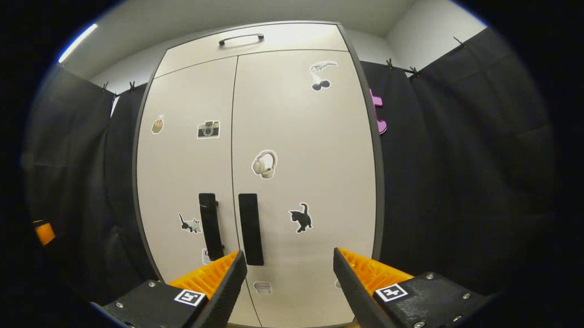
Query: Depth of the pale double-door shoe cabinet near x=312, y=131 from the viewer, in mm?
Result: 331 mm
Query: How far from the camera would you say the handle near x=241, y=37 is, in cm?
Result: 37.3 cm
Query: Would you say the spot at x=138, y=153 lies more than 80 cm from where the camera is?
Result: no
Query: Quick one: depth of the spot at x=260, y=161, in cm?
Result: 32.5 cm
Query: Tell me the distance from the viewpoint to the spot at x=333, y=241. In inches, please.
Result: 12.1 in
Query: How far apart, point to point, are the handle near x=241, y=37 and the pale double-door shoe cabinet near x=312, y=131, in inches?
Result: 15.1 in
